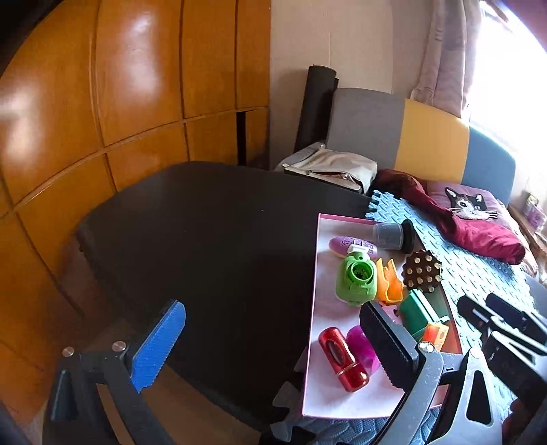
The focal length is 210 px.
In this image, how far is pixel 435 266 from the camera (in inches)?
8.45

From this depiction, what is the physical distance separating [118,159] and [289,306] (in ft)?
2.410

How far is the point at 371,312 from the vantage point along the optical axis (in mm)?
96

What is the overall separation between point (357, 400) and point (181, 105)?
3.366 feet

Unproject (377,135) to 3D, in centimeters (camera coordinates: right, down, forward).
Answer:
(52.3, -51.0, 84.9)

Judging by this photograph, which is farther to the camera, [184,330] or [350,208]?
[350,208]

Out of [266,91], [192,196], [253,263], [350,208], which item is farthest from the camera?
[266,91]

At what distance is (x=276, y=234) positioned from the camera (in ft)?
1.227

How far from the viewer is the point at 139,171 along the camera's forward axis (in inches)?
25.96

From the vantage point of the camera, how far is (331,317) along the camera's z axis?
0.226 m

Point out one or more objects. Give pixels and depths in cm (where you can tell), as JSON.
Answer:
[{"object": "black lid", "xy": [408, 237], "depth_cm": 28.1}, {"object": "red cylinder", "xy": [342, 359], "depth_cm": 16.3}, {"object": "purple ring", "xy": [362, 346]}, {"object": "dark table", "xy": [212, 240], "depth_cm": 36.5}]

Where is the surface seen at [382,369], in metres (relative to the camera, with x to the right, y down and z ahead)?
(0.118, 0.139, 0.168)

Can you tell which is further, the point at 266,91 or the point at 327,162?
the point at 266,91

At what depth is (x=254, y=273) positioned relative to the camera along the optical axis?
301 mm

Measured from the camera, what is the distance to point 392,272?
0.809 feet

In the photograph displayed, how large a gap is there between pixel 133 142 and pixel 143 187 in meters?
0.204

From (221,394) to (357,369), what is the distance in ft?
0.443

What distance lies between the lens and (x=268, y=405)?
157mm
